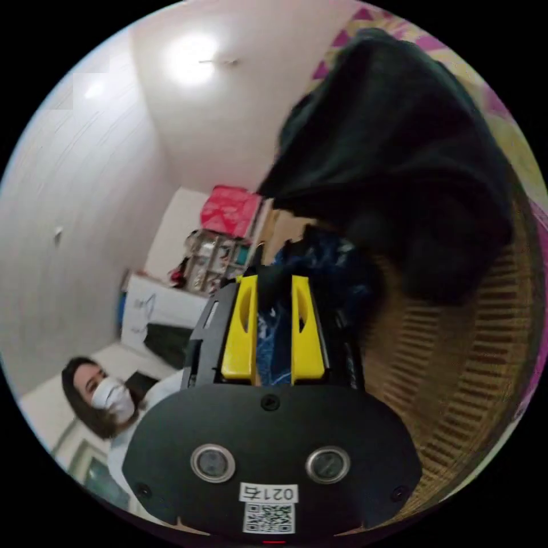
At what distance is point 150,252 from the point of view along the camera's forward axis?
114.18 inches

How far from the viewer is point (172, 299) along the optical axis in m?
2.381

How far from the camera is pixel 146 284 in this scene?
224.4 centimetres

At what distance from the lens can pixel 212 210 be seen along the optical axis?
285.0cm

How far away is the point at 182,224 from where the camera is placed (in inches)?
121.76

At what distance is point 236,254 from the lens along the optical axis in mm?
3221

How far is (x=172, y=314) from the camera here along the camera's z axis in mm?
2377

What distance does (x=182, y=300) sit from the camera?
2436mm
